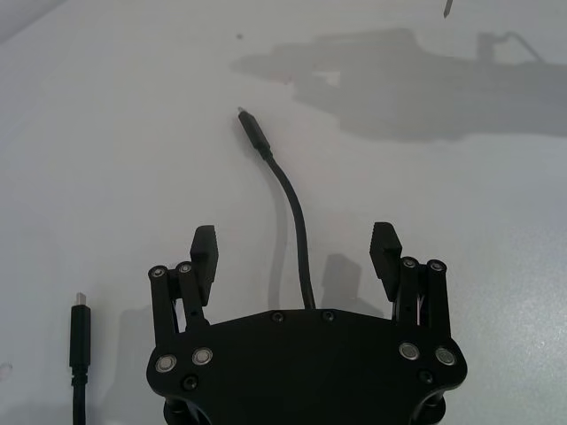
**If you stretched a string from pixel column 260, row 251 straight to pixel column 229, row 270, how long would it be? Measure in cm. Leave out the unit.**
2.1

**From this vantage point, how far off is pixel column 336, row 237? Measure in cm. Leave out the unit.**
19.9

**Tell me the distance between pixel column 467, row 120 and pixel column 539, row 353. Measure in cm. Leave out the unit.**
13.7

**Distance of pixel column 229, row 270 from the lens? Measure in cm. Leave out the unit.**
20.4

